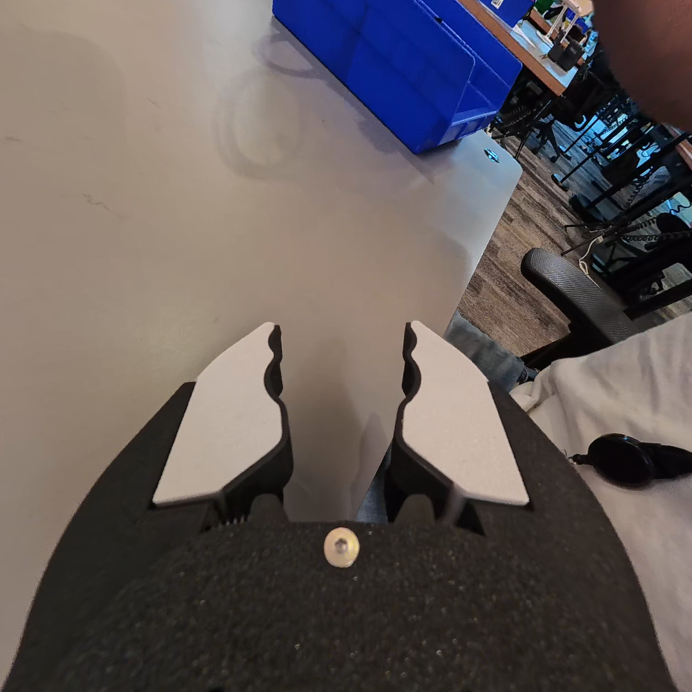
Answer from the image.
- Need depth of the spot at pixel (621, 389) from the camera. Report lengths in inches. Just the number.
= 9.4
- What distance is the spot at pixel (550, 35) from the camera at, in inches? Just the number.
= 70.7
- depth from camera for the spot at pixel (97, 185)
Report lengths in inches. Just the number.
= 6.7
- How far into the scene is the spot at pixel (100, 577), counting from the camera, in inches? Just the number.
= 1.9
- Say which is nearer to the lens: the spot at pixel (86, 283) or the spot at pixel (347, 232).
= spot at pixel (86, 283)
